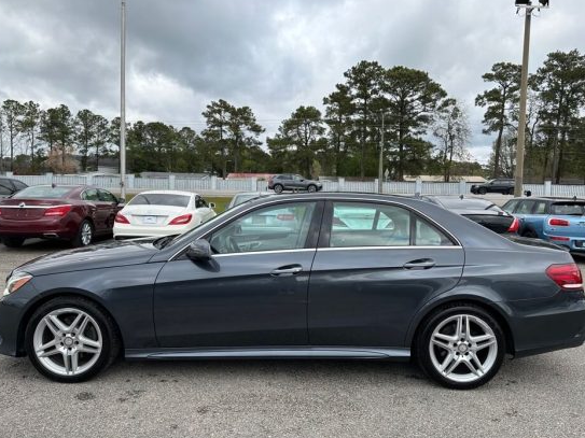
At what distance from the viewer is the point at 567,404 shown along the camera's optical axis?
3.43 metres

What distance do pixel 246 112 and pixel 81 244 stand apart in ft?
226

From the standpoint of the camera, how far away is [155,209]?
9.66 m

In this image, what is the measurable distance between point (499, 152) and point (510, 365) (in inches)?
2459

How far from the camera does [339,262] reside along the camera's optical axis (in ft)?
11.6

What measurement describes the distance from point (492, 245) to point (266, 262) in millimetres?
1792

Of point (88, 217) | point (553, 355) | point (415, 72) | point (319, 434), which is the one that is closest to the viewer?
point (319, 434)

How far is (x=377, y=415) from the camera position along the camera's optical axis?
3.20 m

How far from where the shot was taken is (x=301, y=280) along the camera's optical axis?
350cm

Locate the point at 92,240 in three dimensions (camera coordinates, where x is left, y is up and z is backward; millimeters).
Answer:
(4730, -507, -11020)

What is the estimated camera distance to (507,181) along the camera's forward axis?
153ft

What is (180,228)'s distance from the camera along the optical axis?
9.55 meters

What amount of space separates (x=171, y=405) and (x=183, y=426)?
12.4 inches

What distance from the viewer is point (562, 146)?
60.1 m

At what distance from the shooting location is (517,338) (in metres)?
3.58

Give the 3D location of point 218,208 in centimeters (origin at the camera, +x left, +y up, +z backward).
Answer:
(377, 55, -2369)

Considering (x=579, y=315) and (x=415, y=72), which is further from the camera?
(x=415, y=72)

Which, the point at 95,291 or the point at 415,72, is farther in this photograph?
the point at 415,72

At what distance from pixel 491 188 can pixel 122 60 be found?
37.7 meters

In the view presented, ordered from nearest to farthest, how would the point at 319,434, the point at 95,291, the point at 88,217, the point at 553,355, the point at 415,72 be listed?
1. the point at 319,434
2. the point at 95,291
3. the point at 553,355
4. the point at 88,217
5. the point at 415,72

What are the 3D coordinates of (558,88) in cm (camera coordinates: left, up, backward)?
(-3285, 1610, -5771)

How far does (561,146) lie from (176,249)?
67.3 meters

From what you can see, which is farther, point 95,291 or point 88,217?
point 88,217
